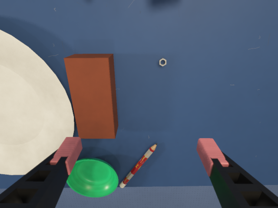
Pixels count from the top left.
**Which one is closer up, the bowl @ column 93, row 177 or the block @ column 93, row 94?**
The block.

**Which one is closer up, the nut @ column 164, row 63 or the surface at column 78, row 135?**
The nut @ column 164, row 63.

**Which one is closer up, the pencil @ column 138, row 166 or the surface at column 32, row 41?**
The surface at column 32, row 41.

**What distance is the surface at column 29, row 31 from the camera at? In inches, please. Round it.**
9 in.

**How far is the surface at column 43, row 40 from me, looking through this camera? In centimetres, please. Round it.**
22 cm.

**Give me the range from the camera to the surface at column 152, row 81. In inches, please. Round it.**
10 in.

